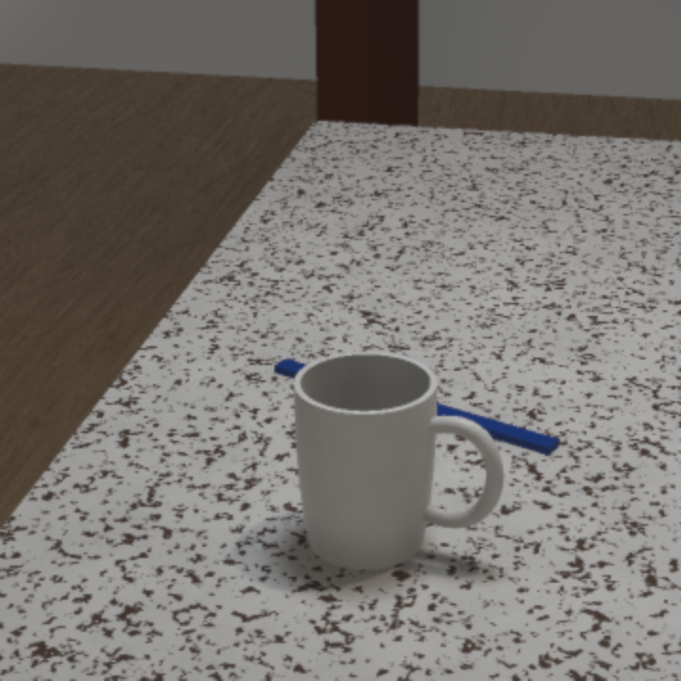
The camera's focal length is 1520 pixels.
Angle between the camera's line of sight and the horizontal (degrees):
24
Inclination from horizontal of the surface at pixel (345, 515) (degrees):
85
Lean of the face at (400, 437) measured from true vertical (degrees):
1
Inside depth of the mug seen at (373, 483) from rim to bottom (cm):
9.6
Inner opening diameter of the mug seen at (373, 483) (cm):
7.2
